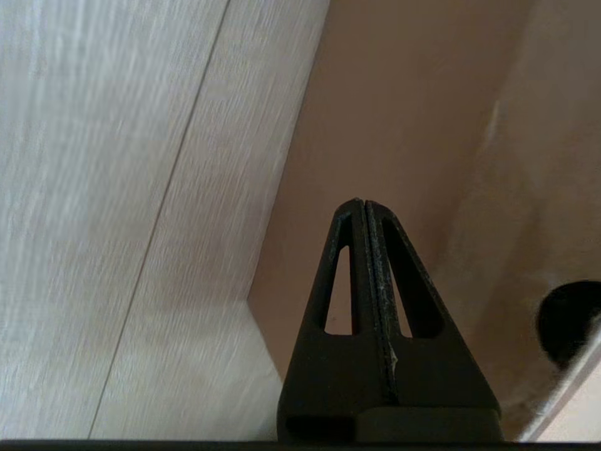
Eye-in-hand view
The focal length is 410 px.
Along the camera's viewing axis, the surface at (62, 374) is 0.252 m out.
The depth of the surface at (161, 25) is 0.163 m.
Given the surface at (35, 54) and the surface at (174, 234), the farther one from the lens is the surface at (174, 234).
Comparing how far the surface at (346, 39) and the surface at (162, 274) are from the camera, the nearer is the surface at (346, 39).
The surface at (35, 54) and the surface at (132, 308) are 0.146 m apart.
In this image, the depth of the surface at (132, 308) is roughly 0.247 m.
